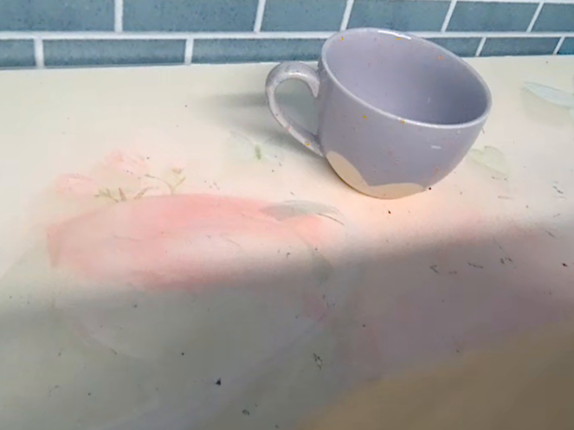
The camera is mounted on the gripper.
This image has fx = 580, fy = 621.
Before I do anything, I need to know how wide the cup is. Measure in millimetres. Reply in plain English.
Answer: It measures about 118 mm.
